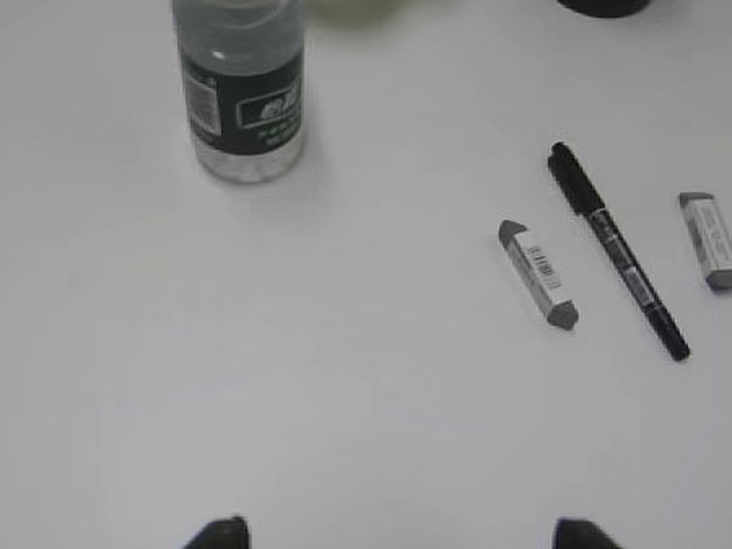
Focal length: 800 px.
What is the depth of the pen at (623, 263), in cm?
44.2
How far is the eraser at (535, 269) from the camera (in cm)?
41.0
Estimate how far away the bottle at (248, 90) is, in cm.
38.0
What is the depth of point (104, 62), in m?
0.453
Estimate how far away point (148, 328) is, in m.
0.382
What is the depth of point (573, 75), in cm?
48.1
